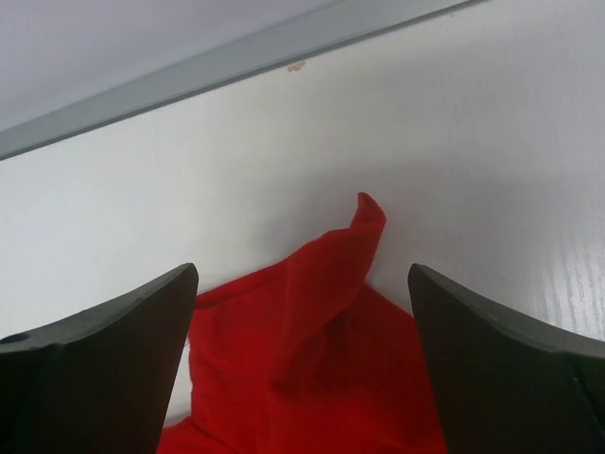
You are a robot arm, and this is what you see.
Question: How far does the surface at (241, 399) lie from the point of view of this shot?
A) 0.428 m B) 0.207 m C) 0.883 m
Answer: B

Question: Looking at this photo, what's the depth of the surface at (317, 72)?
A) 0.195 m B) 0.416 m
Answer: A

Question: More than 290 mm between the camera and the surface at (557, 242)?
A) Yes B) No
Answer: B

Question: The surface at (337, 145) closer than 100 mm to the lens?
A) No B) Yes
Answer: A

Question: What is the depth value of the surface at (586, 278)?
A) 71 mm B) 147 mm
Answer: B

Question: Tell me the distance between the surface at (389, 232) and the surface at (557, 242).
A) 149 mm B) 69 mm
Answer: B

